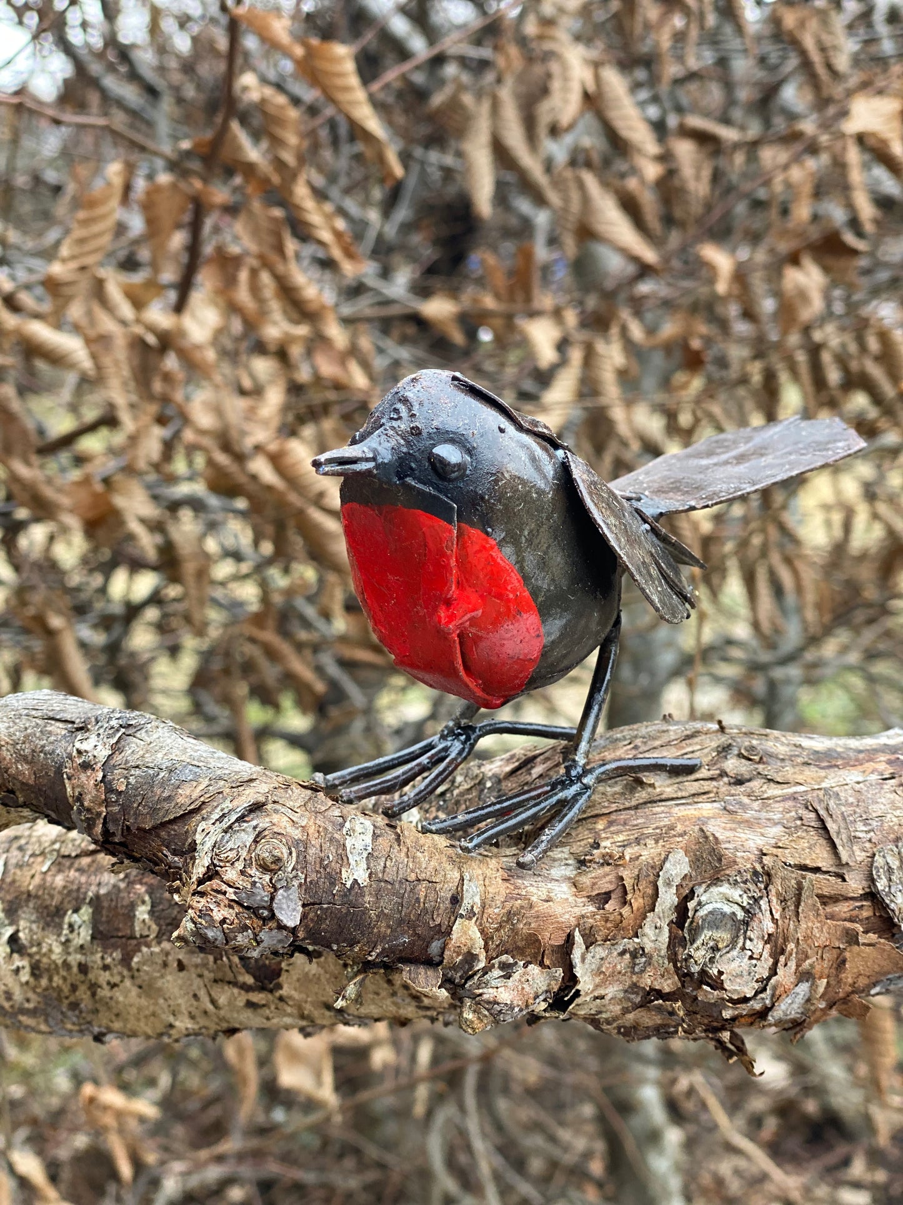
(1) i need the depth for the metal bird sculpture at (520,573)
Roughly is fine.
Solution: 0.37 m
